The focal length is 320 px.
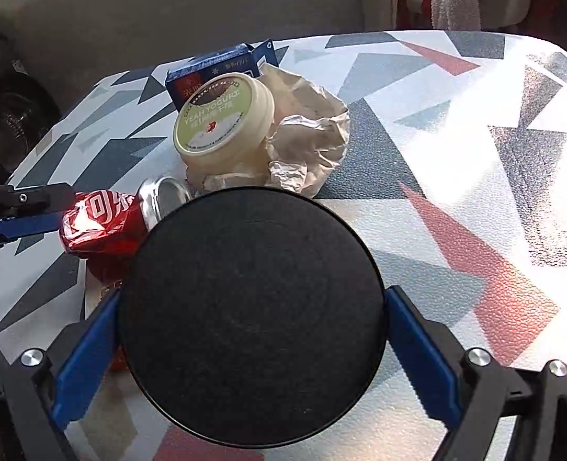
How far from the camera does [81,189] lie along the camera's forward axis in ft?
1.07

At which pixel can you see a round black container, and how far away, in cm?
[253,331], 9.8 cm

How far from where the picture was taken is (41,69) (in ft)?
2.88

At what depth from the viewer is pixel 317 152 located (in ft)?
0.67

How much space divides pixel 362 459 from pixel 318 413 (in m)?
0.06

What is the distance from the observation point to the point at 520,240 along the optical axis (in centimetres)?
16.1

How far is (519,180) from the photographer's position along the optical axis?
186 mm

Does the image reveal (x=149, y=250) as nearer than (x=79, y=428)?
Yes

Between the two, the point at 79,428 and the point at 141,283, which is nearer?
the point at 141,283

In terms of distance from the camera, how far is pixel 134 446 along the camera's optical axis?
139mm

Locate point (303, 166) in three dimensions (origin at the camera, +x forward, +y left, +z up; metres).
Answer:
(0.206, -0.013, 0.041)

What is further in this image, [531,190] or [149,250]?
[531,190]

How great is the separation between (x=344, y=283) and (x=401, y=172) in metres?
0.14

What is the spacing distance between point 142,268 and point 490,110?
30.3 centimetres

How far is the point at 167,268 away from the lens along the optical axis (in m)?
0.10

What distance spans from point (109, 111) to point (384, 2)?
911 millimetres

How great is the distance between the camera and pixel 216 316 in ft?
0.32

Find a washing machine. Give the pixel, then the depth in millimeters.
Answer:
(5, 114), 717 millimeters

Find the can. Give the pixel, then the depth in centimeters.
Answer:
(104, 229), 18.3 centimeters

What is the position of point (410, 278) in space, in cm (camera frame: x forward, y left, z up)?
(17.1, -7.2, -2.8)
